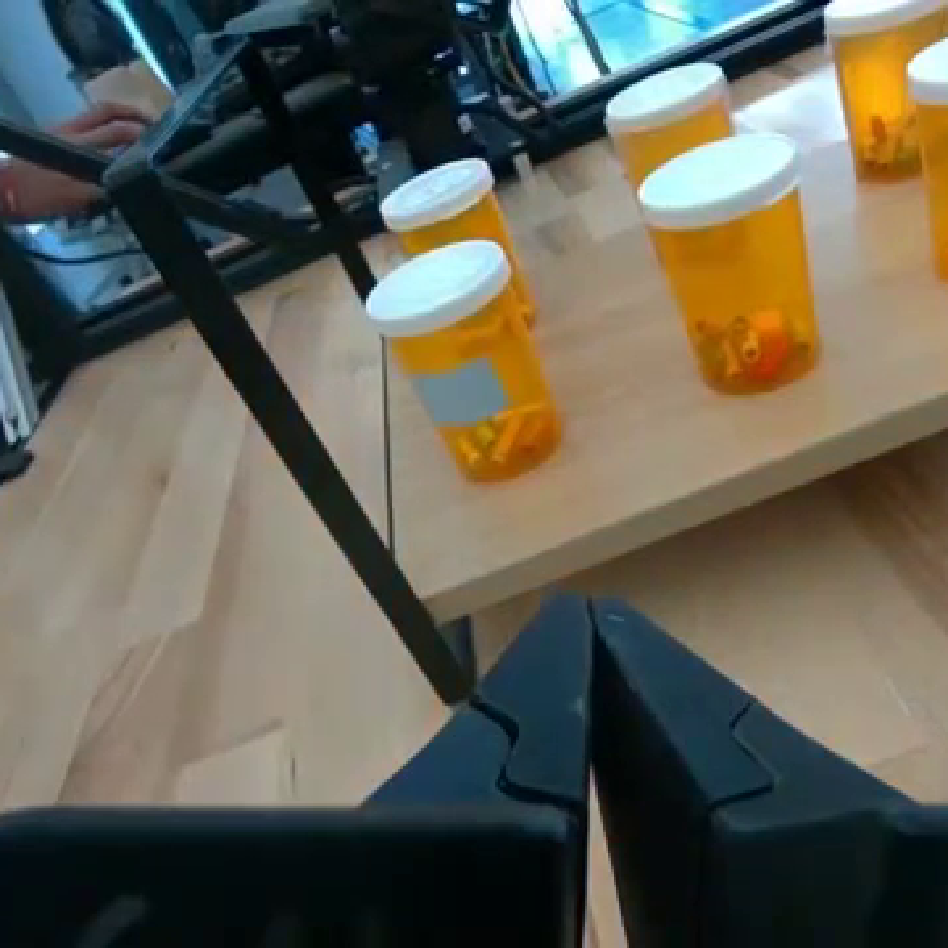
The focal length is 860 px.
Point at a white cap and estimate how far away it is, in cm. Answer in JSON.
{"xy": [446, 285], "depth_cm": 25.3}
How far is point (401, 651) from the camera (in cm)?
30.7
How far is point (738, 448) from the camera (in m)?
0.255
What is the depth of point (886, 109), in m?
0.330
